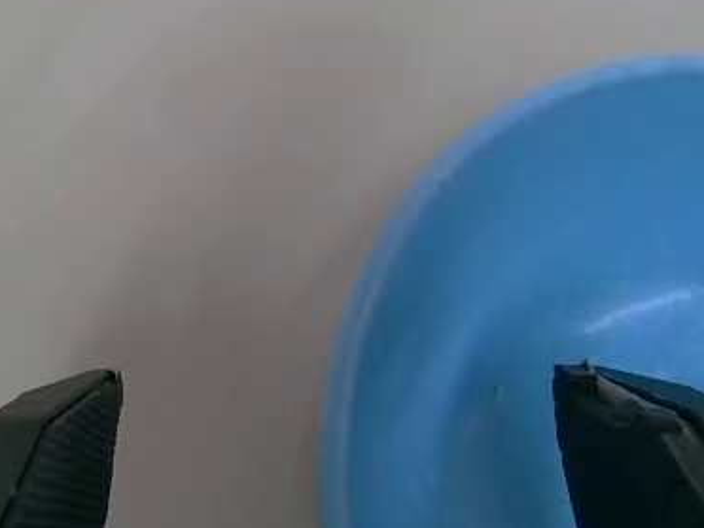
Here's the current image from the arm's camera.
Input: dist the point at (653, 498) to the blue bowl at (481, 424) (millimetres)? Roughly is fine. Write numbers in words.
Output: forty-eight millimetres
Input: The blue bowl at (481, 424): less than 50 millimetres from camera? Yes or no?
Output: no
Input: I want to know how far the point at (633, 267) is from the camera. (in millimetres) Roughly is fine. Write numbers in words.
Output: one hundred forty-two millimetres
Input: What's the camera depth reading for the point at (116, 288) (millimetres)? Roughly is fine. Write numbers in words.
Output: one hundred forty-three millimetres
